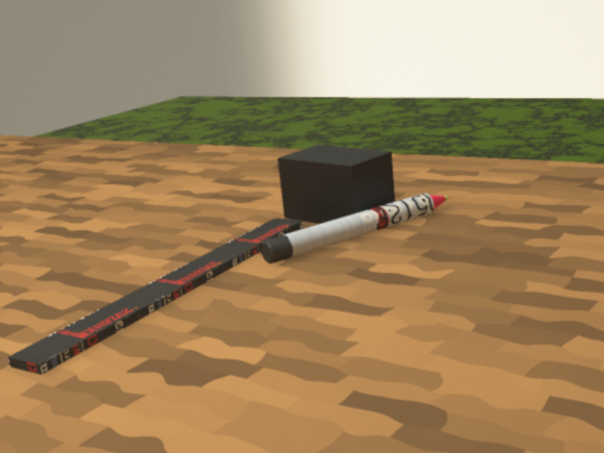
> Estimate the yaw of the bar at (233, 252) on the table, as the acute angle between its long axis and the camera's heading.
35 degrees
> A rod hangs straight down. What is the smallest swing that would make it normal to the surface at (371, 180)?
90 degrees
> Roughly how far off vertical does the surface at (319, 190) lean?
0 degrees
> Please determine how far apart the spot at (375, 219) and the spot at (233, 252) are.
3.2 inches
